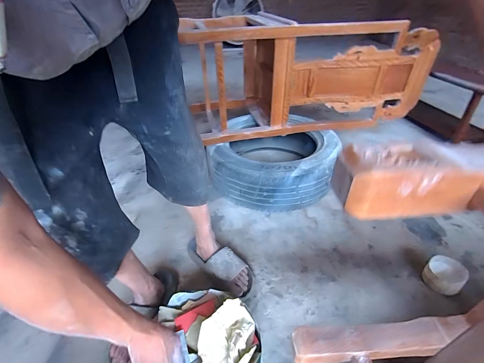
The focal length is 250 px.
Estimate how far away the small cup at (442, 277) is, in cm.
75.9
